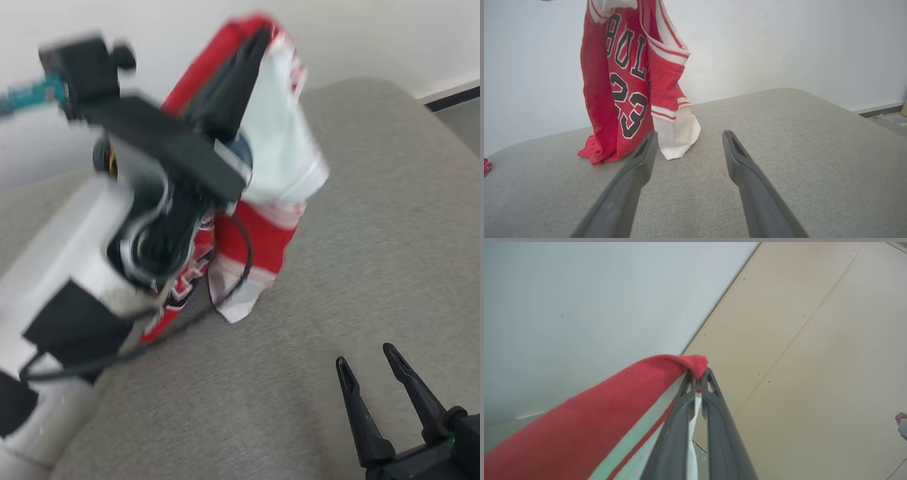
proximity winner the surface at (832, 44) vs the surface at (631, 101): surface at (631, 101)
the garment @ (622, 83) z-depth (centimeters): 23.1
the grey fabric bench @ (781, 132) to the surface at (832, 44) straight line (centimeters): 62.9
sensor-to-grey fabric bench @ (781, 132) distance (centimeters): 29.7
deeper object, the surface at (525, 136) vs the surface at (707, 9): surface at (525, 136)
